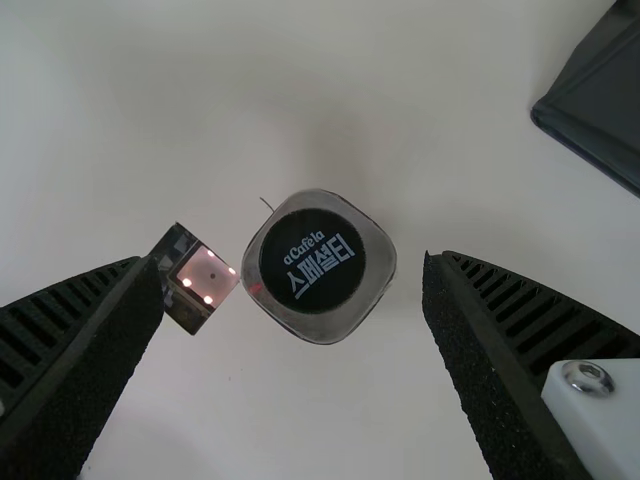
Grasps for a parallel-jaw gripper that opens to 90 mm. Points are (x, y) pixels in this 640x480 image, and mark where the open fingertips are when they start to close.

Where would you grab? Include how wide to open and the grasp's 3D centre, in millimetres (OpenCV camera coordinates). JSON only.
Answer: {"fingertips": [[265, 343], [376, 202]], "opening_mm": 79, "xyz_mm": [0, 14, 175]}

